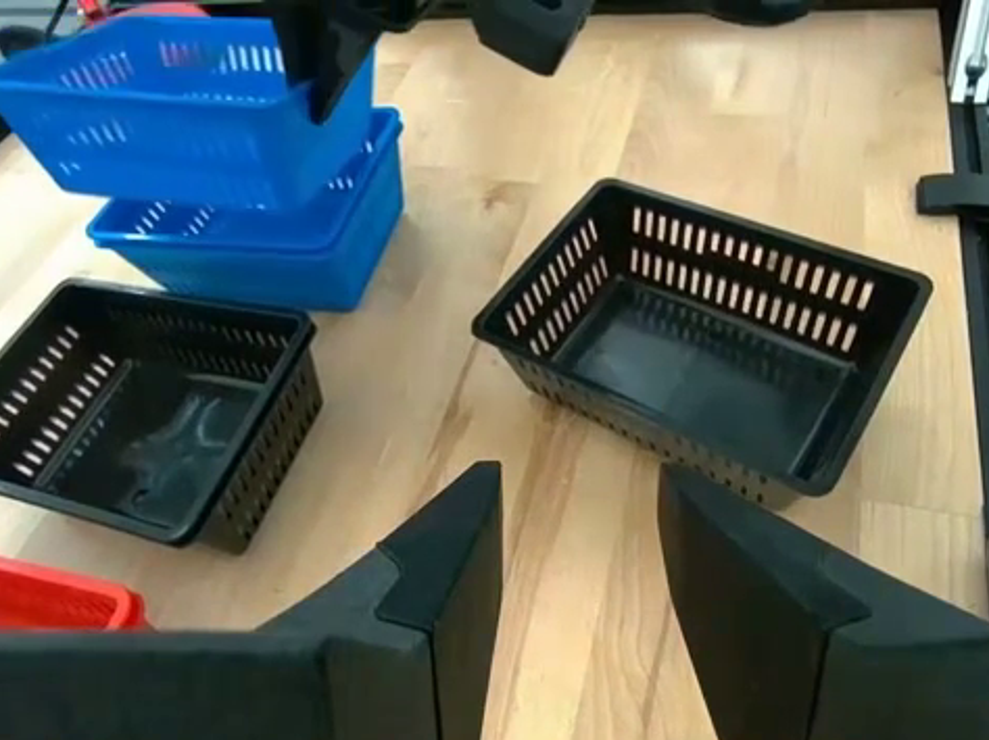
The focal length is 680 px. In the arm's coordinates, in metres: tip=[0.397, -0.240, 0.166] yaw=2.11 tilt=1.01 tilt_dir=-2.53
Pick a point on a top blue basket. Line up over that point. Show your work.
Top blue basket: pixel (178, 115)
Spot straight below the gripper: (598, 719)
Gap right in the picture ≈ -0.153 m
Gap up in the picture ≈ 0.201 m
Picture right, in the arm's axes = (cos(yaw), sin(yaw)) = (cos(2.11), sin(2.11)) = (-0.513, 0.858)
Picture up, in the arm's axes = (-sin(yaw), cos(yaw)) = (-0.858, -0.513)
Move = gap right × picture right + gap up × picture up = -0.153 × (-0.513, 0.858) + 0.201 × (-0.858, -0.513) = (-0.094, -0.234) m
New position = tip + move = (0.397, -0.240) + (-0.094, -0.234) = (0.303, -0.474) m
Distance to move = √((-0.094)² + (-0.234)²) = 0.252 m
Lined up before moving (within 0.02 m)? 0.252 ≥ 0.02, so no
